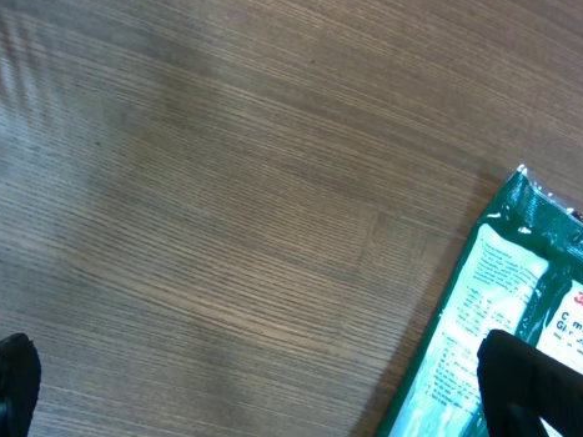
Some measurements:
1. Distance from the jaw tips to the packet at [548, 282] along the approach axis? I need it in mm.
150mm
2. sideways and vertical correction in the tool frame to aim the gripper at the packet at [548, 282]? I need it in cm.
18.7cm to the right / 8.7cm down
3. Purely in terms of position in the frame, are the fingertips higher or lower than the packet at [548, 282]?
lower
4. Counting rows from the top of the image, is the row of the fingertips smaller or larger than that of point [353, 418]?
smaller
